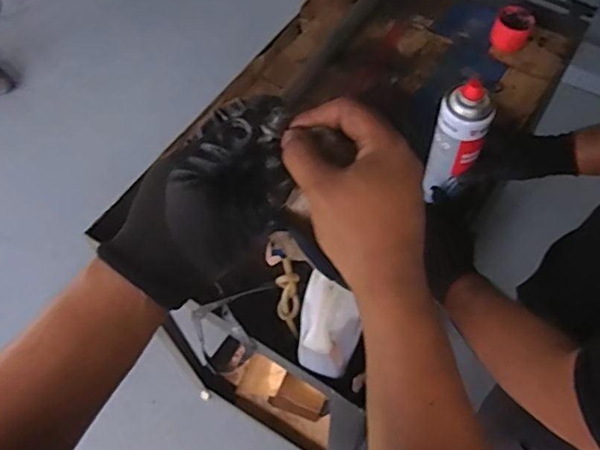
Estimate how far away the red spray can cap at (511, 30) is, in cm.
99.6
